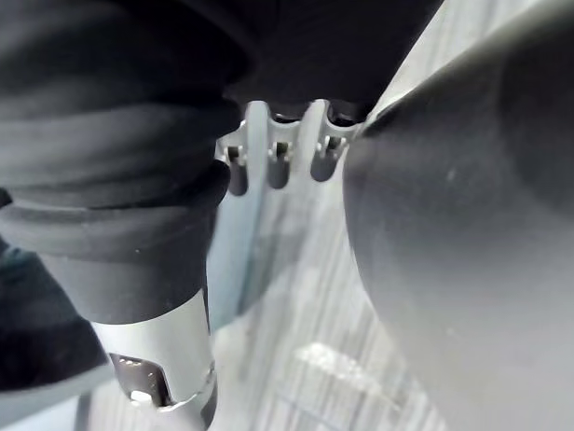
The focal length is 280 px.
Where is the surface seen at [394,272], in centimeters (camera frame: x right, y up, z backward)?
(2.6, -1.4, -6.7)

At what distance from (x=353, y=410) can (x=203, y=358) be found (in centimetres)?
73.3

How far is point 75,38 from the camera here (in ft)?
0.12

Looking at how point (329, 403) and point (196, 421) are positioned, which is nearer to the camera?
point (196, 421)

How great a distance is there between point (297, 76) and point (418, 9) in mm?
32

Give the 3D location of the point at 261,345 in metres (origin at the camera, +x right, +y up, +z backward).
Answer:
(-0.069, -0.350, -0.739)

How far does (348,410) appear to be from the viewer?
2.143 feet

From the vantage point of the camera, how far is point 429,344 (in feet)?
0.20

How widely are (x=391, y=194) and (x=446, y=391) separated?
0.04 meters

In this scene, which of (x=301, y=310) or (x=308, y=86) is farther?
(x=301, y=310)

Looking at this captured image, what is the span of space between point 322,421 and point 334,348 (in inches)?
7.98

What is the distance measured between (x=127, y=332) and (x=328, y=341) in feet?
2.21

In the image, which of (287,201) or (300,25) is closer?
(300,25)

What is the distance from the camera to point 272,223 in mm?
693

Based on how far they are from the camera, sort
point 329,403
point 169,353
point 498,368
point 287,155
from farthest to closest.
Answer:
point 329,403, point 287,155, point 169,353, point 498,368

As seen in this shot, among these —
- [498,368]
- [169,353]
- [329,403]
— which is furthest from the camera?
[329,403]

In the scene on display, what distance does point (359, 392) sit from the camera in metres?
0.64

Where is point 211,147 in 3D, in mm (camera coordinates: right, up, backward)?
(-16, 14, -61)

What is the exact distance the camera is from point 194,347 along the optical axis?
7.1 centimetres

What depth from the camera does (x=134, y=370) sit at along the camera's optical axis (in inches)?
2.62

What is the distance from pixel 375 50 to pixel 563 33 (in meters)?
0.04

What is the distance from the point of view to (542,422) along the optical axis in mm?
39

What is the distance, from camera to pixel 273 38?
6.3 cm
